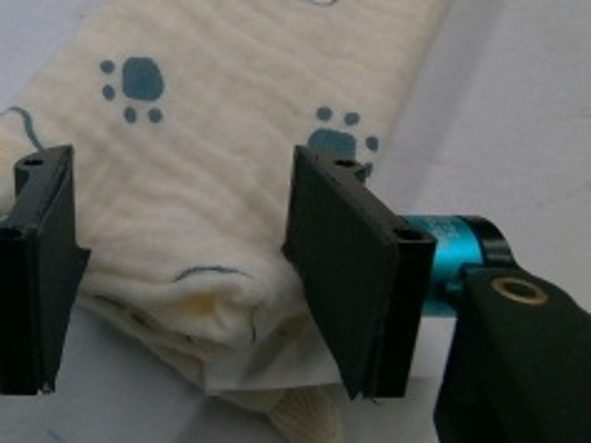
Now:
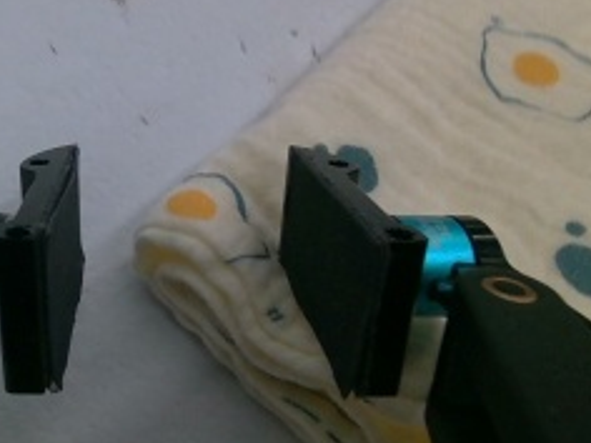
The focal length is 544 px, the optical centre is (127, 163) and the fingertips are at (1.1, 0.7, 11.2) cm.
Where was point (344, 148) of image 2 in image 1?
[129, 61]
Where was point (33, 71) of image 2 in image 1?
out of view
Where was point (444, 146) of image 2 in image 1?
[220, 47]
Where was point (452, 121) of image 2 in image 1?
[227, 21]
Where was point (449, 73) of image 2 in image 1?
out of view
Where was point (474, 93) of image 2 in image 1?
out of view
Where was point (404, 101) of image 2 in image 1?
[183, 8]
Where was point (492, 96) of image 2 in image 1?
out of view
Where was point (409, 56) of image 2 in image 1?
out of view
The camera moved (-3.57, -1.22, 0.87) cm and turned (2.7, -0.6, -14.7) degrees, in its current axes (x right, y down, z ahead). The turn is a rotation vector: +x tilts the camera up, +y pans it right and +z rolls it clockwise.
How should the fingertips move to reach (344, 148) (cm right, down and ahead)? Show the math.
Match in image 1: (129, 61)
Lens distortion: small
Without the rotation = (129, 61) rotated by (-2.7, 0.6, 14.7) degrees = (157, 92)
Parallax in x = 157 − 344 = -187 px
Pixels from centre = 157 − 127 = 30 px
Depth = (focal length × move right − pixels from centre × move ahead) ÷ parallax = (544 × (-3.57) − 30 × 0.87) ÷ (-187) = (-1942.08 − 26.1) ÷ (-187) = -1968.18 ÷ (-187) = 10.5 cm
Right of the camera = (x − centre x) × depth ÷ focal length = (344 − 127) × 10.5 ÷ 544 = 4.2 cm
Down from the camera = (y − centre y) × depth ÷ focal length = (148 − 163) × 10.5 ÷ 544 = -0.3 cm
From the fingertips = (right, down, depth) − fingertips = (4.2, -0.3, 10.5) − (1.1, 0.7, 11.2) = (3.1, -1.0, -0.7) cm
Between the fingers? maybe
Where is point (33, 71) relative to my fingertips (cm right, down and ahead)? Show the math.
Match in image 1: out of view, so can't triangulate
Depth by eye ≈ 14.0 cm
Right of the camera = (x − centre x) × depth ÷ focal length = (33 − 127) × 14.0 ÷ 544 = -2.4 cm
Down from the camera = (y − centre y) × depth ÷ focal length = (71 − 163) × 14.0 ÷ 544 = -2.4 cm
From the fingertips = (right, down, depth) − fingertips = (-2.4, -2.4, 14.0) − (1.1, 0.7, 11.2) = (-3.5, -3.1, 2.8) cm
Between the fingers? no
